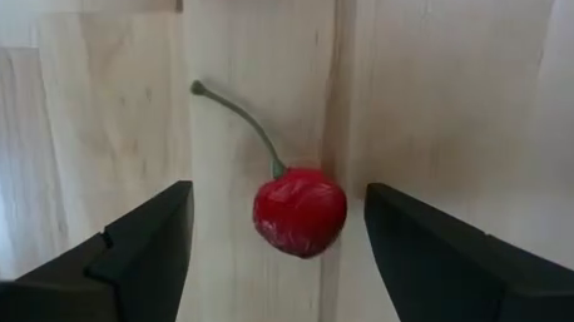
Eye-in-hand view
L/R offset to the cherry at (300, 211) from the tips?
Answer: Right 0.4 centimeters.
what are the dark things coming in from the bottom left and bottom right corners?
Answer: black gripper fingers
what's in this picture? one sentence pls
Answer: A small, shiny red fruit or pepper with a curved green stem sits on a light wooden surface between two black gripper fingers.
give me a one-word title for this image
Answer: Fruit
